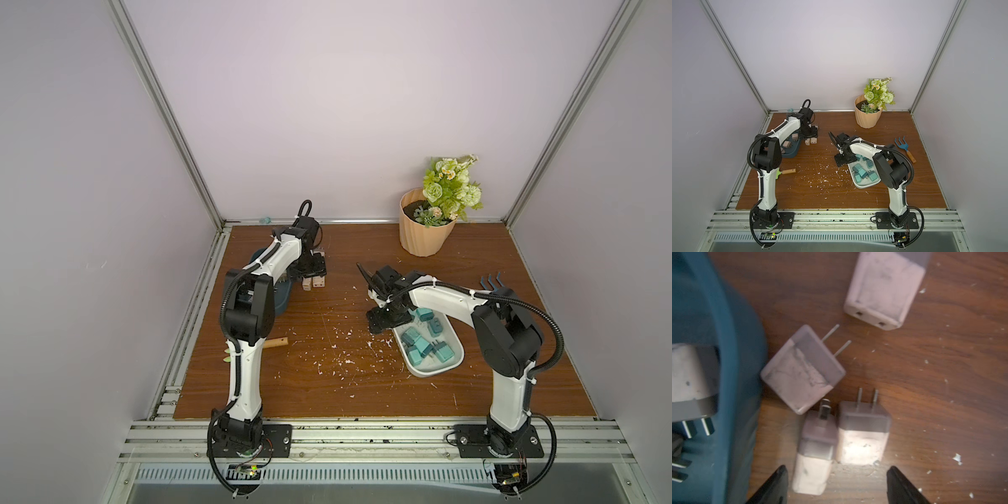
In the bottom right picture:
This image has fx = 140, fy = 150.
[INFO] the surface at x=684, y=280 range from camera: 9.3 centimetres
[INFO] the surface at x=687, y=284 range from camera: 9.4 centimetres
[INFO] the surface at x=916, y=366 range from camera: 12.5 centimetres
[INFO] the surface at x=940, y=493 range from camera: 16.3 centimetres
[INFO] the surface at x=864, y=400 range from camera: 12.6 centimetres
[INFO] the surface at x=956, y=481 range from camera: 16.1 centimetres
